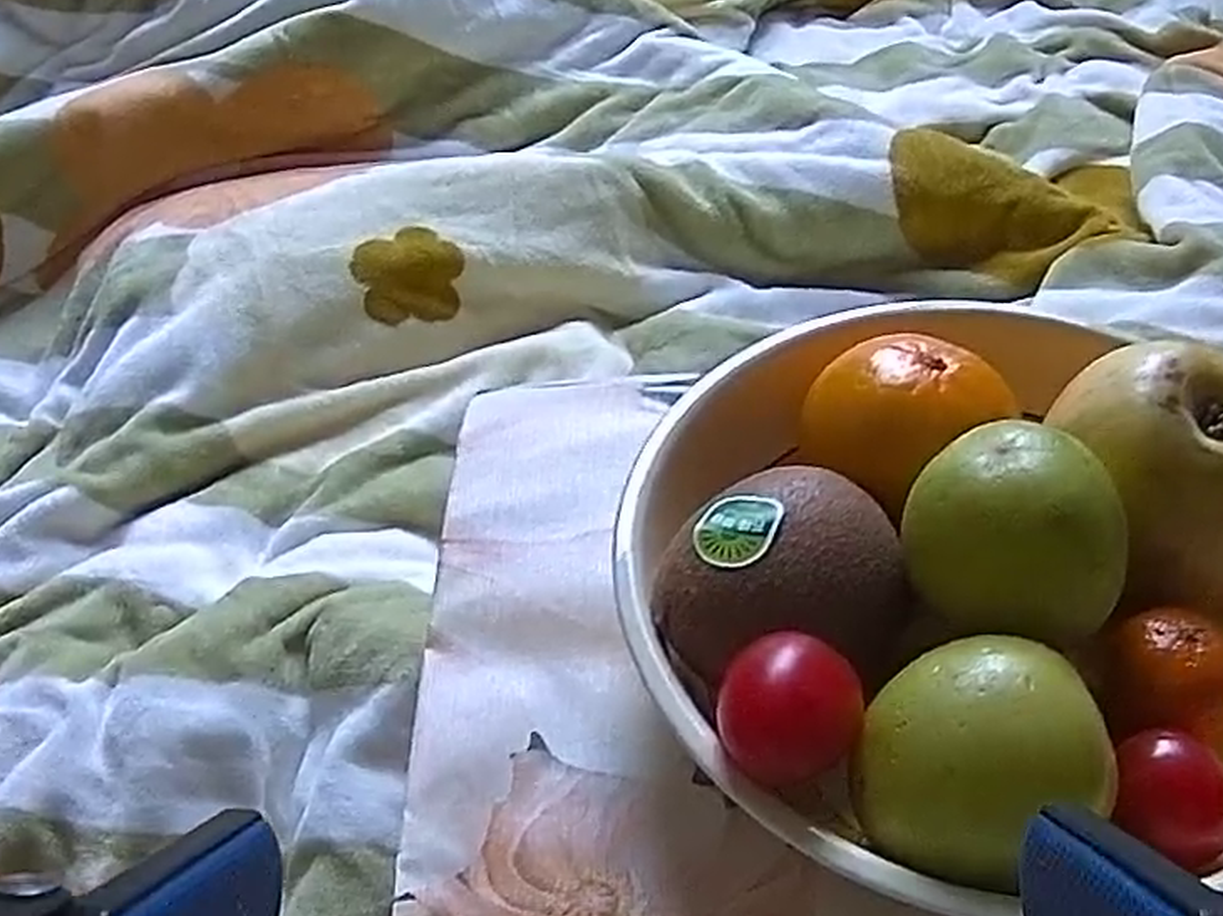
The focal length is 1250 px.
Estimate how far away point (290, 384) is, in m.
0.650
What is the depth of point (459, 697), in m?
0.294
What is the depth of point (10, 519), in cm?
59.2
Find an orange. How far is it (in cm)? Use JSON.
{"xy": [1165, 665], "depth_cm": 26.1}
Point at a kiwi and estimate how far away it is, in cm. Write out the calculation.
Position in the image: (793, 543)
Opposite edges: (657, 573), (905, 578)
Span in pixels = sqrt((905 - 657)^2 + (578 - 573)^2) = 248 px
Physical span ≈ 5.4 cm
Distance from the camera = focal length * physical span / span in pixels = 1250 * 5.4 / 248 = 27.2 cm
